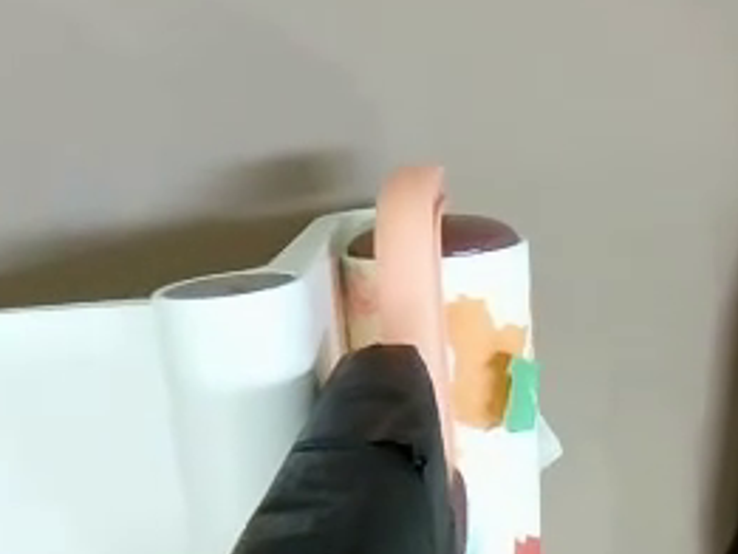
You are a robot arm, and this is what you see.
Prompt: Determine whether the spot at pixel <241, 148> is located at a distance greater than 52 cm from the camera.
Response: Nope

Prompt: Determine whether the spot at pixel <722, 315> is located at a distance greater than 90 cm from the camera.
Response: Nope

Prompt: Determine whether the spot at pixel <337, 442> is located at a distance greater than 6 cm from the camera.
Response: Yep

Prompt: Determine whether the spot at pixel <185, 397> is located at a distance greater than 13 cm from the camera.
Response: Yep

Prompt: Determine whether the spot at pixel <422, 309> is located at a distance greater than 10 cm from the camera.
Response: Yep

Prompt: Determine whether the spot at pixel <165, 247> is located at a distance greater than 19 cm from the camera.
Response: Yep

